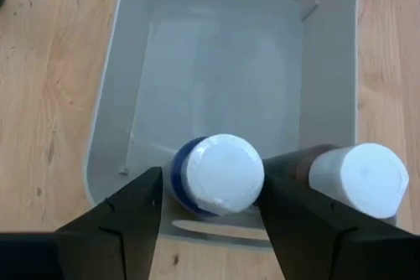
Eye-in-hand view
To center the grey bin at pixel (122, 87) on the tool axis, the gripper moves 4.6 centimetres left and 2.4 centimetres up.
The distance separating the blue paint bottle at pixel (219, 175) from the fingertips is 2.2 centimetres.
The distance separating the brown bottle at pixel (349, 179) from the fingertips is 5.0 centimetres.
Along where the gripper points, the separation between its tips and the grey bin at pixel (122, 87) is 6.4 centimetres.
